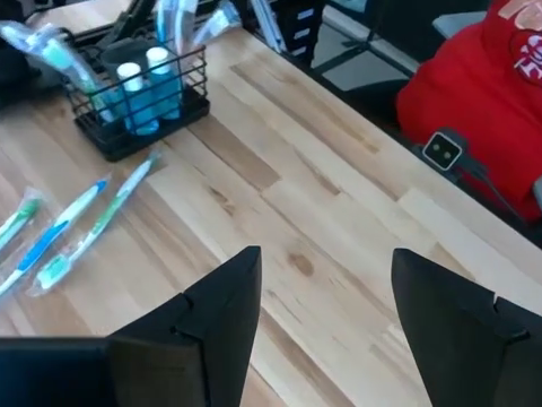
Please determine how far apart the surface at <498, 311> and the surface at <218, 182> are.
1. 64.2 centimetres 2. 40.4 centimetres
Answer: 2. 40.4 centimetres
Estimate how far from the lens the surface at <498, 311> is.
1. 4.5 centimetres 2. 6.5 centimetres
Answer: 2. 6.5 centimetres
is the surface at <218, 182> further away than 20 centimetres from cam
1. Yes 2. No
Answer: 1. Yes
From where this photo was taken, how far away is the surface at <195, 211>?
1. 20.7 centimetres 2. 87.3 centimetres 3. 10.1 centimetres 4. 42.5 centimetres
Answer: 4. 42.5 centimetres
